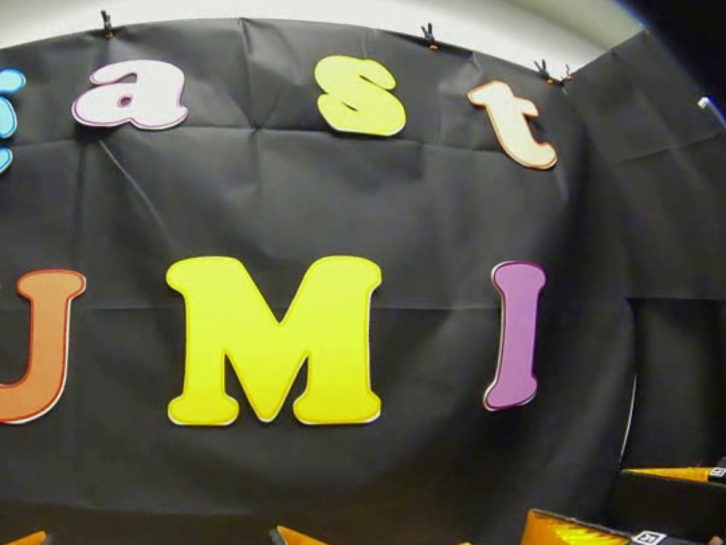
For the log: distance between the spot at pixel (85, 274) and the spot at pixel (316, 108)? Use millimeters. Roughly 563 mm
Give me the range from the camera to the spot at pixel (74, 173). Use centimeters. Roughly 59.2 cm
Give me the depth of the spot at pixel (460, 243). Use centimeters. Roughly 79.7 cm
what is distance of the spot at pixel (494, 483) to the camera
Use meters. Roughly 0.746 m
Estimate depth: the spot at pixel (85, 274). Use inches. Roughly 21.7 in
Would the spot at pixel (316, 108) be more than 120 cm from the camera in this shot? No
